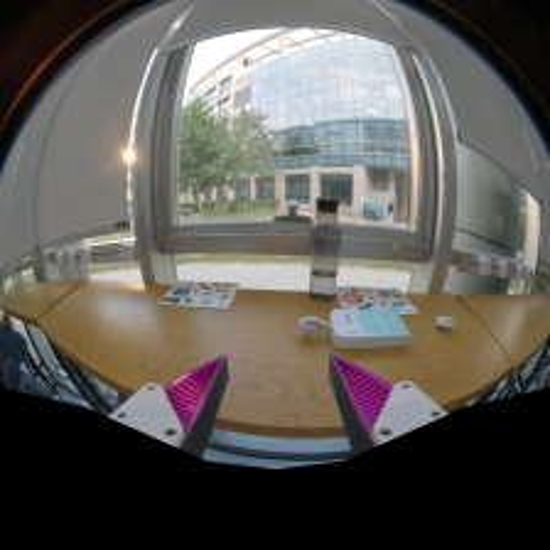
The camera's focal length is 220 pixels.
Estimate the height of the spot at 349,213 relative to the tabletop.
20.8 centimetres.
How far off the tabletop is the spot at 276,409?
0.0 centimetres.
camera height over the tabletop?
26.4 centimetres.
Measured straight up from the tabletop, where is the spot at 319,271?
8.1 centimetres.
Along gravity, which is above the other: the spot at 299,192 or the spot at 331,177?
The spot at 331,177.
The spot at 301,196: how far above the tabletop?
25.5 centimetres.
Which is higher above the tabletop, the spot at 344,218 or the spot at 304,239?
The spot at 344,218.
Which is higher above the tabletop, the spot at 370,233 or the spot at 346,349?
The spot at 370,233.
